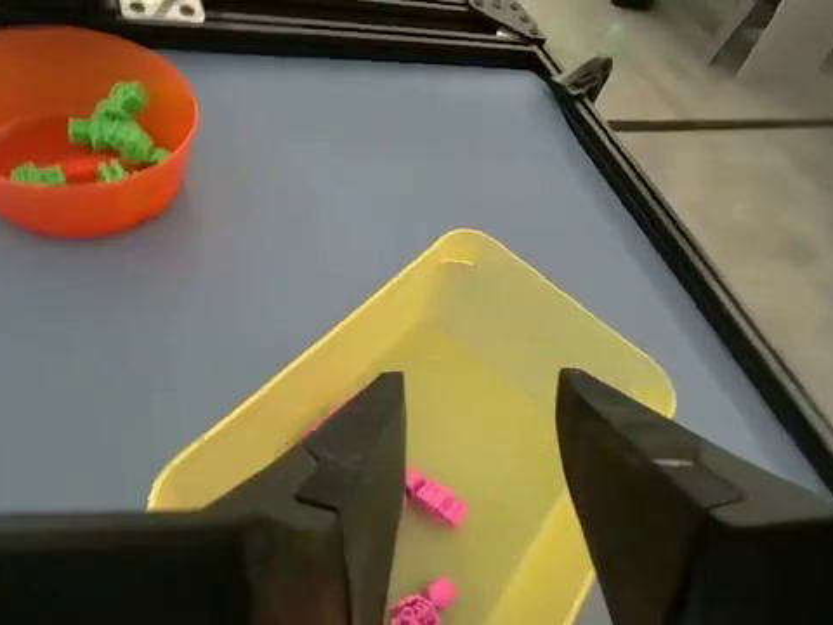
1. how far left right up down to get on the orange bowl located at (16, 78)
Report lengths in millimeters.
Left: 229 millimeters; up: 67 millimeters.
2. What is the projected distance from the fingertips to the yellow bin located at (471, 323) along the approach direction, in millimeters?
179 millimeters.
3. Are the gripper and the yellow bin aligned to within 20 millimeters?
No.
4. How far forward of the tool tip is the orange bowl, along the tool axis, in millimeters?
227 millimeters.
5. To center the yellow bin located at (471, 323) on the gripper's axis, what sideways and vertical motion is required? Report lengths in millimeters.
Right: 12 millimeters; down: 53 millimeters.
